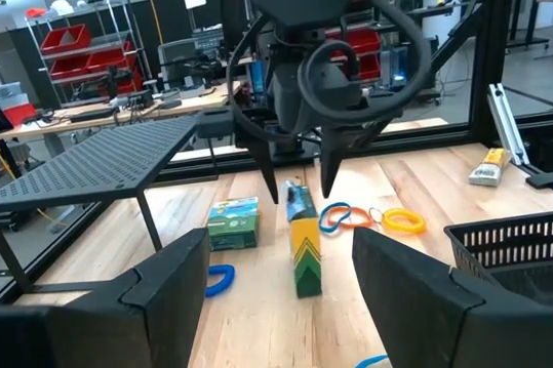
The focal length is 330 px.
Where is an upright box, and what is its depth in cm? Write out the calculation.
Pixel: (304, 243)
Edge pixels: (290, 240), (319, 236)
Span in pixels = √((319 − 290)² + (240 − 236)²) = 29 px
True span ≈ 2.7 cm
Distance = focal length × true span / span in pixels = 330 × 2.7 / 29 = 30.7 cm
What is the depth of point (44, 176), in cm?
44.2
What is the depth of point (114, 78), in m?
2.672
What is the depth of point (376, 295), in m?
0.090
